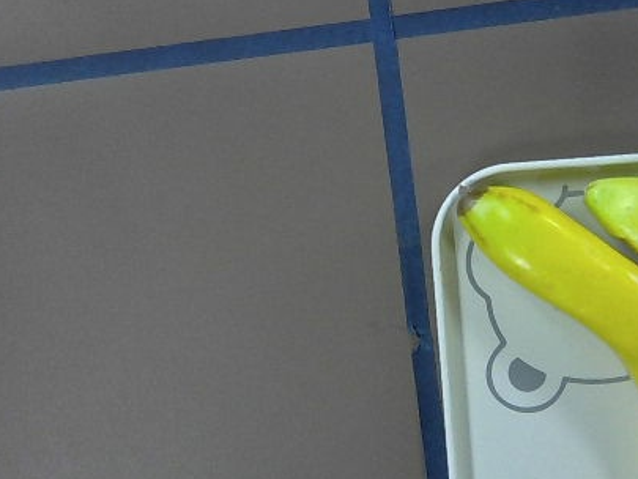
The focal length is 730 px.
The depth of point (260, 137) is 32cm.
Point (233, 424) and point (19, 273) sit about 12cm from each other.
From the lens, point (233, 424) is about 34cm away.
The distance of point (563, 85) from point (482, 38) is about 4cm.
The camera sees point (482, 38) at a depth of 31cm.
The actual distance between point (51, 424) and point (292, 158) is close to 16cm.
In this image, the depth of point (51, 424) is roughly 35cm.
